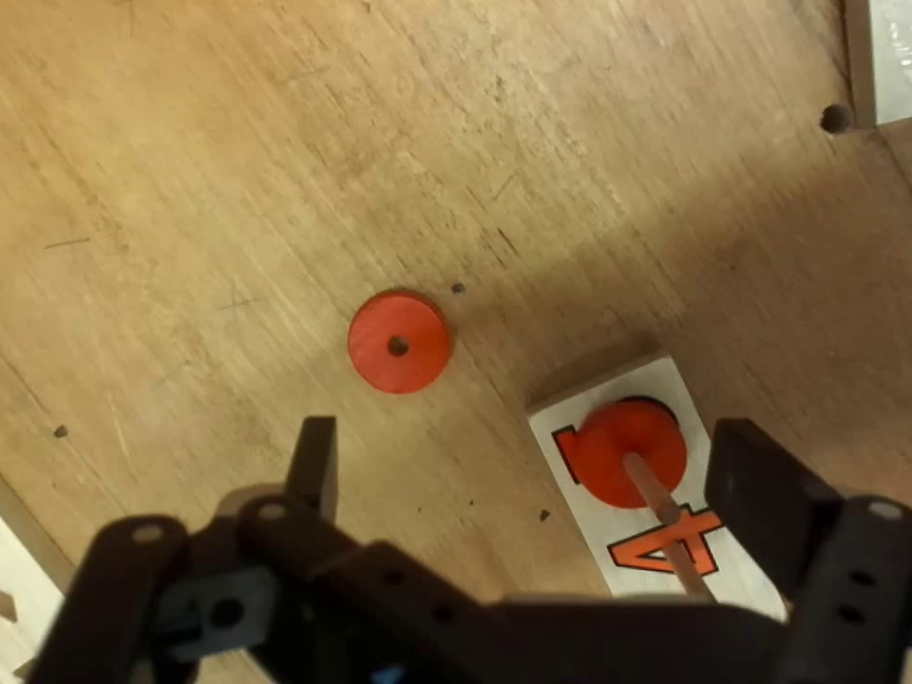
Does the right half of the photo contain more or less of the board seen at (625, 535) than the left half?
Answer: more
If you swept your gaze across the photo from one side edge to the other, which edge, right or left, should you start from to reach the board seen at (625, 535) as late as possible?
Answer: left
